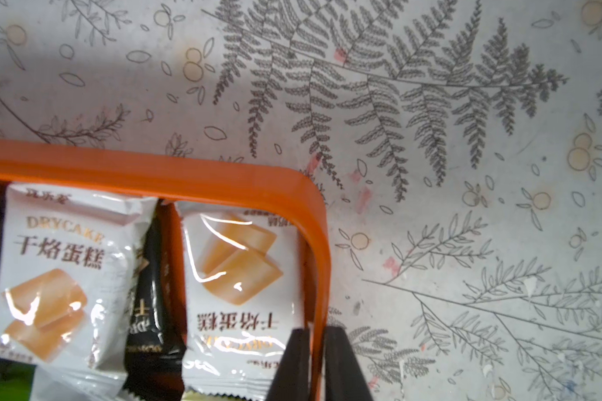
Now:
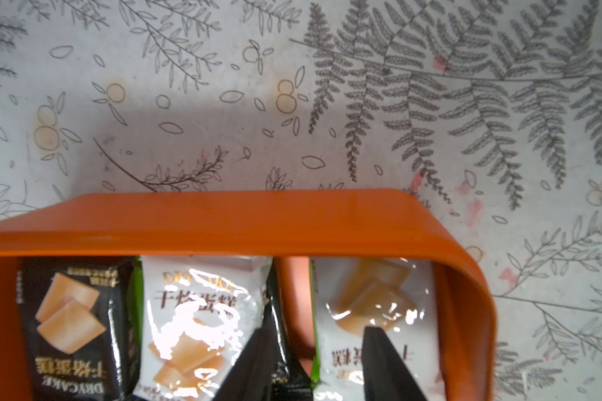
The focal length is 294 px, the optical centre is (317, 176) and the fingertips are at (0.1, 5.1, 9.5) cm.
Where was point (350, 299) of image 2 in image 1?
[218, 261]
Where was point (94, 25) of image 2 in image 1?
out of view
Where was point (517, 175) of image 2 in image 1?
[403, 169]
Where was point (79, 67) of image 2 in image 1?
out of view
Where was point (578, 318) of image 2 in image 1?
[451, 311]
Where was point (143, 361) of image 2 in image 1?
out of view
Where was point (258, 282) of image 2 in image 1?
[131, 238]
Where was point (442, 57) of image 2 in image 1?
[343, 50]
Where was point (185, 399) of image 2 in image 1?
[37, 356]
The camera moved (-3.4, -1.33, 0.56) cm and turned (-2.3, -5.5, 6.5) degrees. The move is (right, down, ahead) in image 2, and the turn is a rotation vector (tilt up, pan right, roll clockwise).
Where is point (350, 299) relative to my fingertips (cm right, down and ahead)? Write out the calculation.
In image 1: (218, 261)
Lens distortion: small
Corrected for the turn = (218, 261) rotated by (2.3, 5.5, -6.5) degrees = (258, 255)
Disparity in x = 258 - 350 = -92 px
Pixels from centre = 258 - 317 = -59 px
Depth = (focal length × move right - pixels from centre × move ahead) / disparity = (294 × (-3.4) - (-59) × 0.56) / (-92) = (-999.6 - (-33.04)) / (-92) = -966.56 / (-92) = 10.5 cm
Right of the camera ≈ 1.2 cm
Down from the camera ≈ 4.1 cm
From the fingertips = (right, down, depth) - fingertips = (1.2, 4.1, 10.5) - (0.1, 5.1, 9.5) = (1.1, -1.0, 1.0) cm
Between the fingers? maybe
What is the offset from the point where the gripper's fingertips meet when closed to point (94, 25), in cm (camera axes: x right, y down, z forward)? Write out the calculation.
In image 1: out of view, so can't triangulate
Estimated depth ≈ 12.9 cm
Right of the camera ≈ -9.8 cm
Down from the camera ≈ -6.2 cm
From the fingertips = (right, down, depth) - fingertips = (-9.8, -6.2, 12.9) - (0.1, 5.1, 9.5) = (-9.9, -11.3, 3.4) cm
Between the fingers? no
